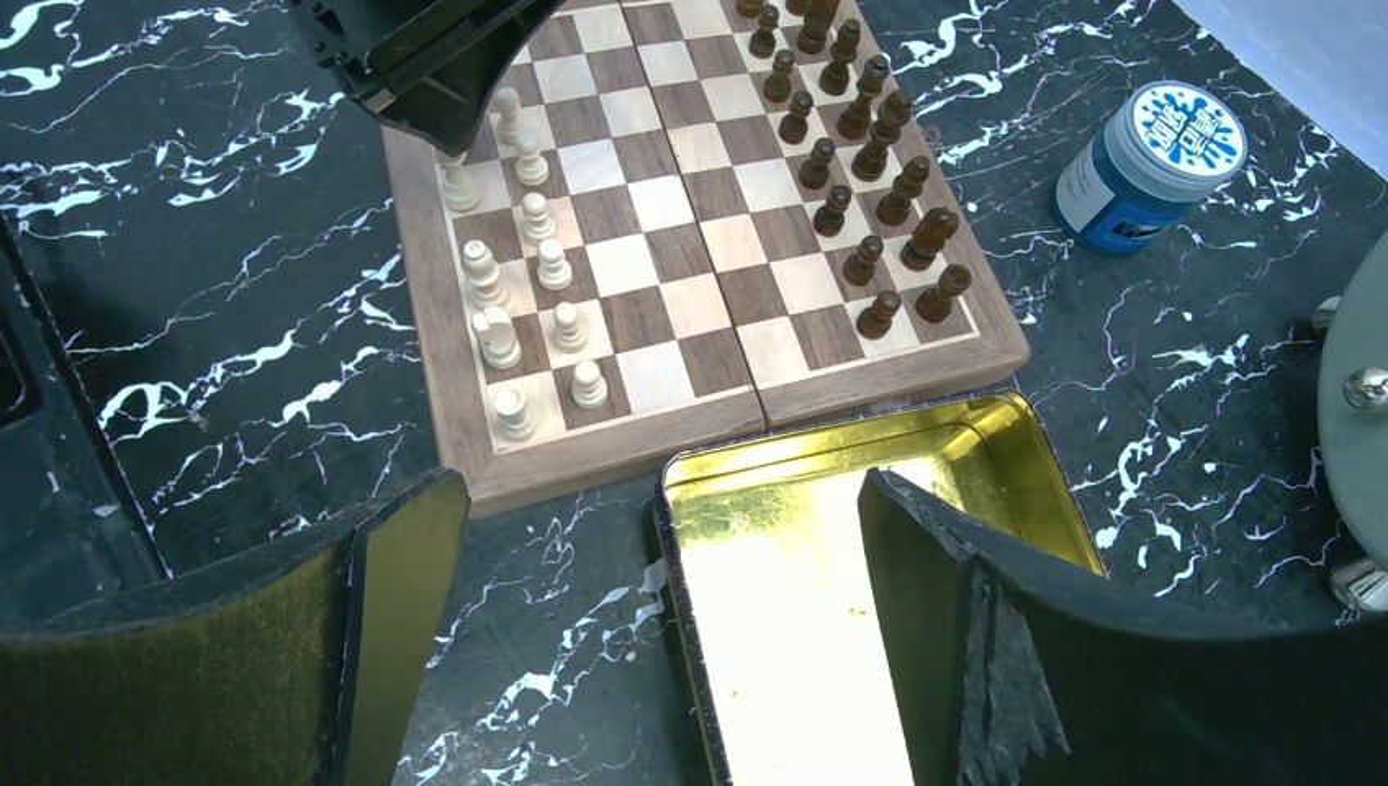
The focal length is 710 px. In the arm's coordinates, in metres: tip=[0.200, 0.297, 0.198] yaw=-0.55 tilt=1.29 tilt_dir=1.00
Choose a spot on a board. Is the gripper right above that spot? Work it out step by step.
Board: at (716, 302)
Where the gripper would land: (644, 605)
Gap right in the image ~ 0.032 m
Gap up in the image ~ 0.138 m
Image right, in the arm's axes = (cos(yaw), sin(yaw)) = (cos(-0.55), sin(-0.55)) = (0.853, -0.523)
Image up, in the arm's axes = (-sin(yaw), cos(yaw)) = (0.523, 0.853)
Move = gap right * image right + gap up * image up = 0.032 * (0.853, -0.523) + 0.138 * (0.523, 0.853) = (0.099, 0.101) m
Goal = tip + move = (0.200, 0.297) + (0.099, 0.101) = (0.299, 0.398) m
Length of the move = sqrt(0.099**2 + 0.101**2) = 0.141 m
Lined up (within 0.02 m)? 0.141 >= 0.02, so no
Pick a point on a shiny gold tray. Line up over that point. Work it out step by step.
Shiny gold tray: at (758, 500)
Where the gripper would land: (644, 605)
Gap right in the image ~ 0.053 m
Gap up in the image ~ 0.046 m
Image right, in the arm's axes = (cos(yaw), sin(yaw)) = (cos(-0.55), sin(-0.55)) = (0.853, -0.523)
Image up, in the arm's axes = (-sin(yaw), cos(yaw)) = (0.523, 0.853)
Move = gap right * image right + gap up * image up = 0.053 * (0.853, -0.523) + 0.046 * (0.523, 0.853) = (0.069, 0.012) m
Goal = tip + move = (0.200, 0.297) + (0.069, 0.012) = (0.269, 0.309) m
Length of the move = sqrt(0.069**2 + 0.012**2) = 0.070 m
Lined up before moving (within 0.02 m)? 0.070 >= 0.02, so no
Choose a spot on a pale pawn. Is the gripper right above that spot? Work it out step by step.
Pale pawn: at (493, 328)
Where the gripper would land: (644, 605)
Gap right in the image ~ -0.064 m
Gap up in the image ~ 0.102 m
Image right, in the arm's axes = (cos(yaw), sin(yaw)) = (cos(-0.55), sin(-0.55)) = (0.853, -0.523)
Image up, in the arm's axes = (-sin(yaw), cos(yaw)) = (0.523, 0.853)
Move = gap right * image right + gap up * image up = -0.064 * (0.853, -0.523) + 0.102 * (0.523, 0.853) = (-0.001, 0.120) m
Goal = tip + move = (0.200, 0.297) + (-0.001, 0.120) = (0.199, 0.417) m
Length of the move = sqrt((-0.001)**2 + 0.120**2) = 0.120 m
Lined up (within 0.02 m)? 0.120 >= 0.02, so no
